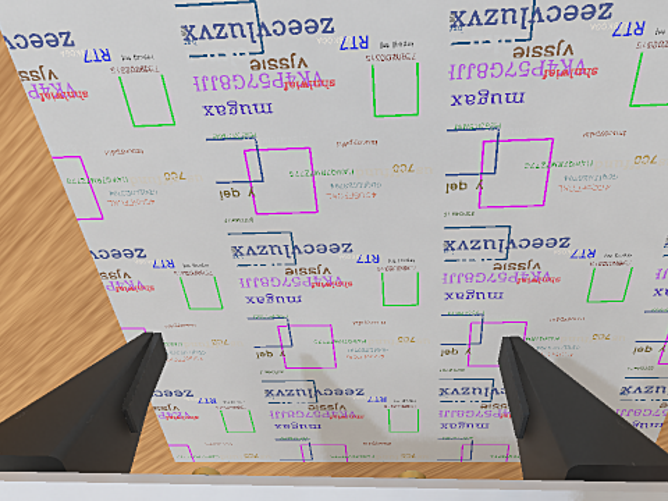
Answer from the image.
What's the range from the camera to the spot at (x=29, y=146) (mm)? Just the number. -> 176
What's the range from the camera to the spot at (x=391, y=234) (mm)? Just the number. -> 183
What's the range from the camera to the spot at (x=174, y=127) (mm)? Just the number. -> 168
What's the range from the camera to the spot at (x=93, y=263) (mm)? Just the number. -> 200
